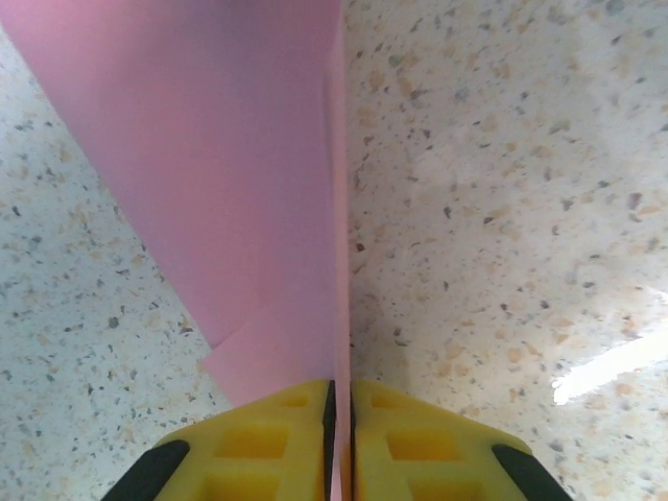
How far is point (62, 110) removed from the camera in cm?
11.7

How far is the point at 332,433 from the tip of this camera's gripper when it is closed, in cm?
2.1

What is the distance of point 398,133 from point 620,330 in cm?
6.5

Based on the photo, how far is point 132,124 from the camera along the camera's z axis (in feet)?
0.357

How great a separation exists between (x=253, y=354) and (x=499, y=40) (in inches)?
3.72

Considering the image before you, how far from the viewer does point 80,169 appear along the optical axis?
119 millimetres

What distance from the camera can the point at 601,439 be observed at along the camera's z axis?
88 millimetres

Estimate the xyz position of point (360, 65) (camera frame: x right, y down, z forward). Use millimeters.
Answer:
(6, -44, 97)

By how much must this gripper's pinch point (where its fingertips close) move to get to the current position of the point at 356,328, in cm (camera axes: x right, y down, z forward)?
(0.4, -1.5, 0.7)

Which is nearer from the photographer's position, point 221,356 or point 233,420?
point 233,420

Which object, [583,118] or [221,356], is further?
[221,356]

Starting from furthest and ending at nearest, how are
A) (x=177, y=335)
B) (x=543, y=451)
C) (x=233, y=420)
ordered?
1. (x=177, y=335)
2. (x=543, y=451)
3. (x=233, y=420)

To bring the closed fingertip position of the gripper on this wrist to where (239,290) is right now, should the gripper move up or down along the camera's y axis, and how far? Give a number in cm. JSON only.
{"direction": "up", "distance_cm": 2.4}

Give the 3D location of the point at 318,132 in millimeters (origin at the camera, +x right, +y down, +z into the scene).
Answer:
(-4, -28, 96)

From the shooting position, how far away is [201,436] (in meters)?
0.064

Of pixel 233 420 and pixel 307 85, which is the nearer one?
pixel 233 420

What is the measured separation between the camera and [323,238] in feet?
0.324

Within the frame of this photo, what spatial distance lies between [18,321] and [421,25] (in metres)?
0.146

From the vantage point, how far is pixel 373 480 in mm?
54

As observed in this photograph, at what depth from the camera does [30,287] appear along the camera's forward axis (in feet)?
0.413

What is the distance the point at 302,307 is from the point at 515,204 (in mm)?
55

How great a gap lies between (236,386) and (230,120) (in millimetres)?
69

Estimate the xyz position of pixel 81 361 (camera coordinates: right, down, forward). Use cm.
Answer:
(-7.7, 3.4, 12.2)

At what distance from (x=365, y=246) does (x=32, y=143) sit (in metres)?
0.107

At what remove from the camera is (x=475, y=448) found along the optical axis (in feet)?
0.200

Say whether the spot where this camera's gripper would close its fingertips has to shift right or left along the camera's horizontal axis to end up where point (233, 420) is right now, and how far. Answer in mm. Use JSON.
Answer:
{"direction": "left", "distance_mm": 19}

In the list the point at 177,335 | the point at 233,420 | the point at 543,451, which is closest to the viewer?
the point at 233,420
